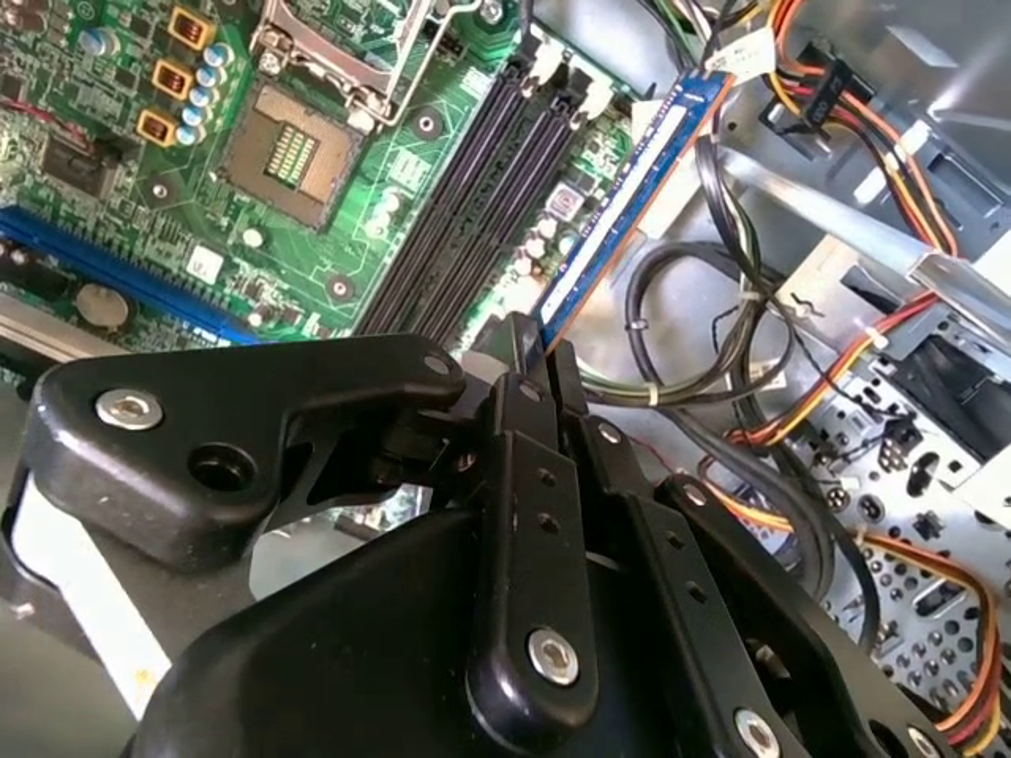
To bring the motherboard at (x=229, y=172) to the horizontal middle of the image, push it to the right.
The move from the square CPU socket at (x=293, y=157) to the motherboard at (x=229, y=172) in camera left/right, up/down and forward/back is 2.4 centimeters left, 0.5 centimeters down and 0.1 centimeters forward.
